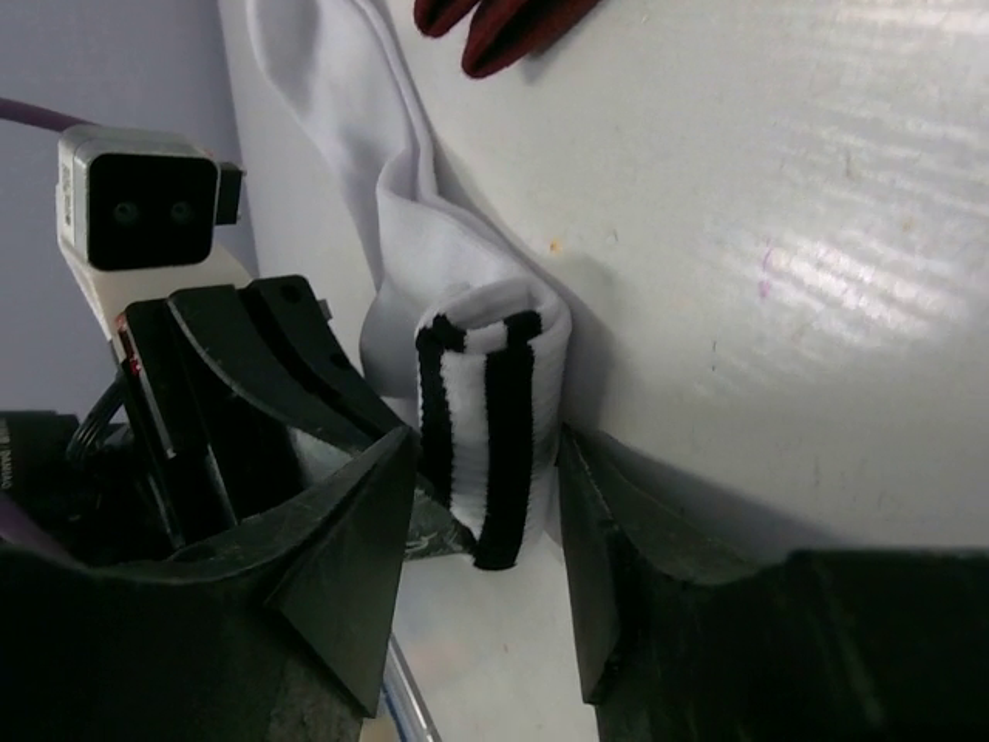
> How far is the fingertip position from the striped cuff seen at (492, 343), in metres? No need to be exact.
About 0.03 m straight-line.
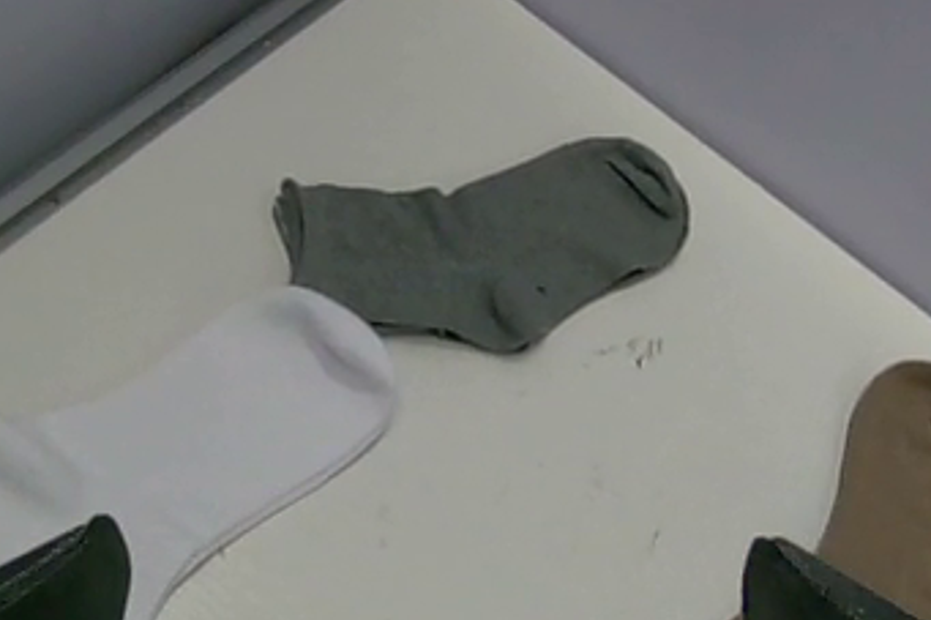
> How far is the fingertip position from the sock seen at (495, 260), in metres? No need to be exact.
About 0.39 m straight-line.
